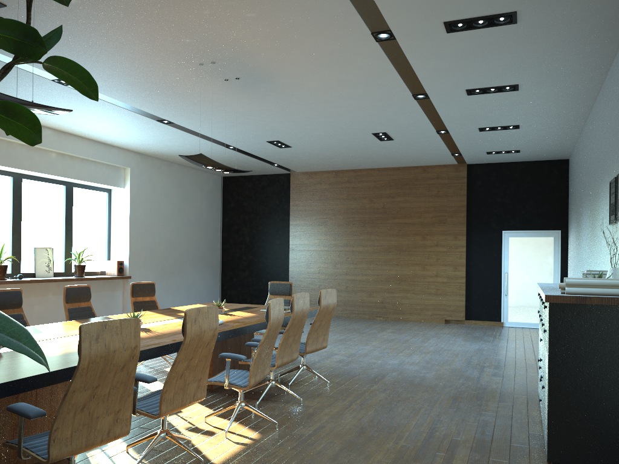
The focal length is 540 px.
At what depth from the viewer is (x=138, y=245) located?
1166 centimetres

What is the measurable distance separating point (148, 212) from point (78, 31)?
6835 millimetres

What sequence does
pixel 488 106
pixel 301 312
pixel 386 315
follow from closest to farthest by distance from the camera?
pixel 301 312
pixel 488 106
pixel 386 315

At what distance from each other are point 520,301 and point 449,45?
25.8 feet

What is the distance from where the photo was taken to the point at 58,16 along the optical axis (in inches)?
197

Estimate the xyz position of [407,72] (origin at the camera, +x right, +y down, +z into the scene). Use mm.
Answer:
(1167, -2207, 6401)

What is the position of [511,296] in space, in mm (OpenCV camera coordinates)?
(4551, 892, 12053)

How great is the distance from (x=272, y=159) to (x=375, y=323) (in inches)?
174

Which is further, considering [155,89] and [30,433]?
[155,89]

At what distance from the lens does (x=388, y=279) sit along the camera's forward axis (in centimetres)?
1297

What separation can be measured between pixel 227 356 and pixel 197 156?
251 cm

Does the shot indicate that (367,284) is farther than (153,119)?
Yes

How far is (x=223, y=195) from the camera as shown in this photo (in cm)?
1481

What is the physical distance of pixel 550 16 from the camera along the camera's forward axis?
4879mm

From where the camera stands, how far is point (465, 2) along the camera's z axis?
465 cm

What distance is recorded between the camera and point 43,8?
4.87m

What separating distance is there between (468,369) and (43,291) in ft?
23.9

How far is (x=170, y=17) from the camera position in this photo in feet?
16.5

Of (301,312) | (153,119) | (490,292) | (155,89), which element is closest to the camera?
(301,312)

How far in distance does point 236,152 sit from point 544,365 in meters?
8.43

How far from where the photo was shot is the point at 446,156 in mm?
11559

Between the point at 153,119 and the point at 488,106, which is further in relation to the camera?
the point at 153,119

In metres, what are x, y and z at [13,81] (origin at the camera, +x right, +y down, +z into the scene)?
(-3.84, -2.27, 6.94)
